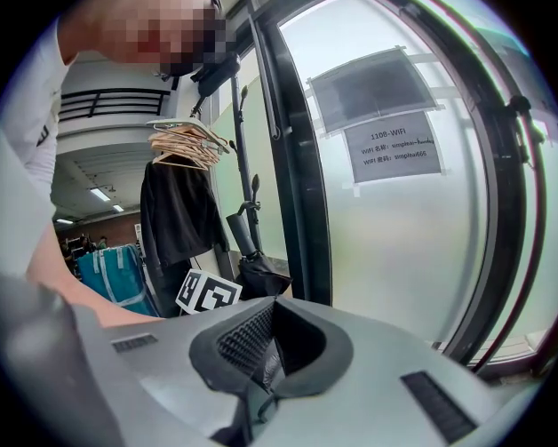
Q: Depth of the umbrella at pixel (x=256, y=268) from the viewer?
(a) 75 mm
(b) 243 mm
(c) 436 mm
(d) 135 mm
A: b
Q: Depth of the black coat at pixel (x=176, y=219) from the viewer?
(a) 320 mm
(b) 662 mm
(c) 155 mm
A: b
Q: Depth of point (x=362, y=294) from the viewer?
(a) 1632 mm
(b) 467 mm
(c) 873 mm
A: b
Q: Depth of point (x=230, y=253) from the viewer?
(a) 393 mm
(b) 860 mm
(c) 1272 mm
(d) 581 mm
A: c
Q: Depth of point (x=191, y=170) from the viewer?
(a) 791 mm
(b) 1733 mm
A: a
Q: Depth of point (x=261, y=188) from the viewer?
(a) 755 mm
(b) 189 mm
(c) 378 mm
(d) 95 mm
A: a
